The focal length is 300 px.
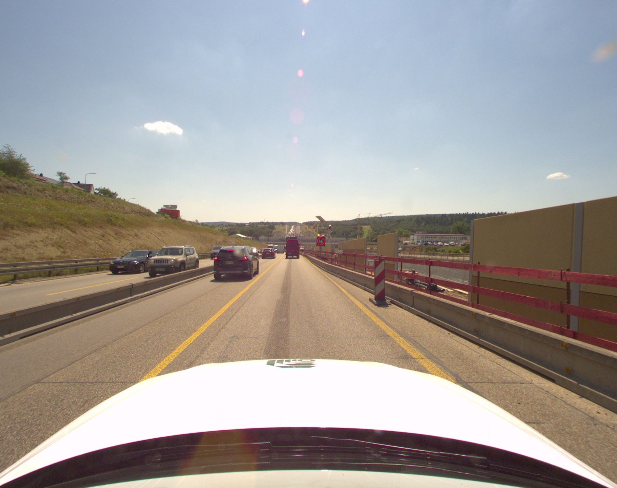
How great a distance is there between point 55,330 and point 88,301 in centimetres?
137

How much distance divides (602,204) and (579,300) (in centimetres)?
264

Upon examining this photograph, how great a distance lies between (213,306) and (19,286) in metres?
10.9

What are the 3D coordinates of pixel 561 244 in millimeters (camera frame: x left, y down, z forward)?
(-7545, 24, 9616)

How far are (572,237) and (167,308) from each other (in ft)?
38.0

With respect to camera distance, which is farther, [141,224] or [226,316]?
[141,224]

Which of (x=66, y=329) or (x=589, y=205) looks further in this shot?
(x=589, y=205)

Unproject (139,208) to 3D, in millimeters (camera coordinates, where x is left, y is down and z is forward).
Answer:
(41573, -8598, 69727)

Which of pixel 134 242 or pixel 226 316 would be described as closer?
pixel 226 316

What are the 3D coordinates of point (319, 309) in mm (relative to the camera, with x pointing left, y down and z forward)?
(-229, 1579, 7317)

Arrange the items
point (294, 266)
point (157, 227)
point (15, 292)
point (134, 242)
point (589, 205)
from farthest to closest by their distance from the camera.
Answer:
point (157, 227), point (134, 242), point (294, 266), point (15, 292), point (589, 205)

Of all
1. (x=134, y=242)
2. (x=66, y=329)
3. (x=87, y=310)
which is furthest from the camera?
(x=134, y=242)

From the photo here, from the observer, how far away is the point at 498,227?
12.3 metres

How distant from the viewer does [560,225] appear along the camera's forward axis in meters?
9.67

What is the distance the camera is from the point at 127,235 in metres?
36.2

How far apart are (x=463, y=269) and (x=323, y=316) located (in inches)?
136

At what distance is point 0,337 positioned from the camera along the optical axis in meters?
4.43

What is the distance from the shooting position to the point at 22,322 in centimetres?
487

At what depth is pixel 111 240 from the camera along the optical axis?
3094cm

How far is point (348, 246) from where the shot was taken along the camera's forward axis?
43.7 m

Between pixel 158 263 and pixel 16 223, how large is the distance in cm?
1488

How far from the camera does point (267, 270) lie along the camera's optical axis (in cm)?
2021

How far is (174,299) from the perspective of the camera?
28.3 ft
